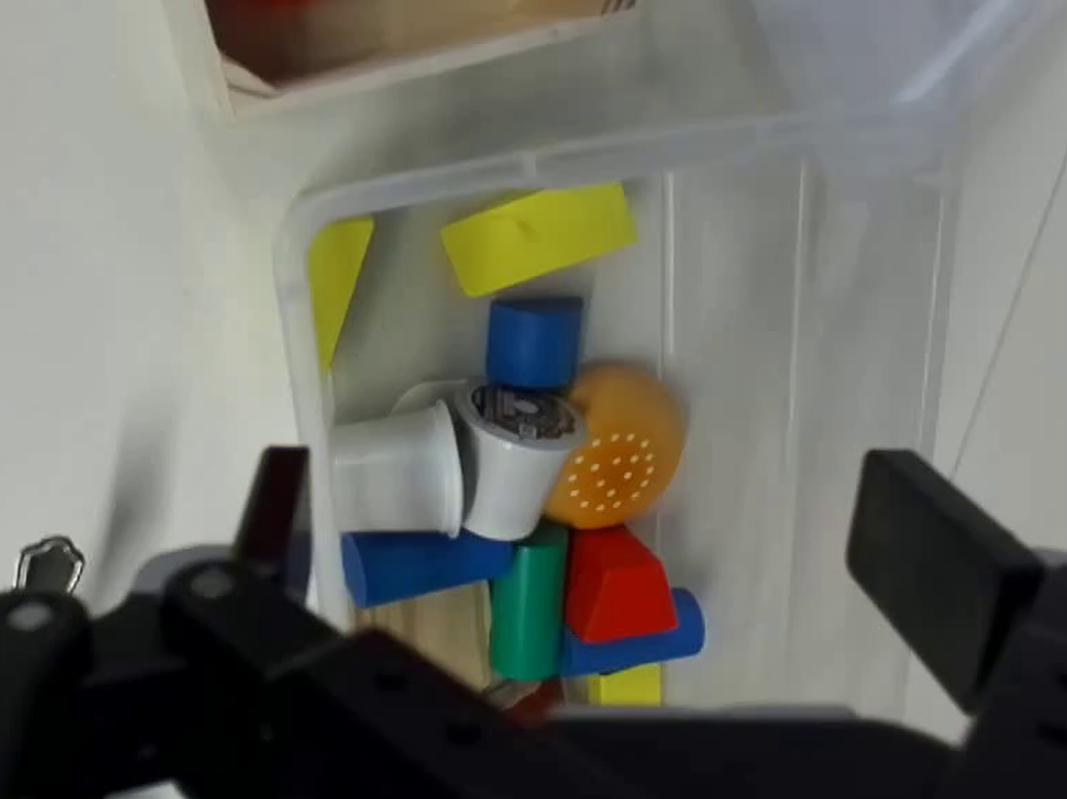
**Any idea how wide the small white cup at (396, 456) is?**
4.6 centimetres

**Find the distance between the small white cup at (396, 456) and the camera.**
35.5 centimetres

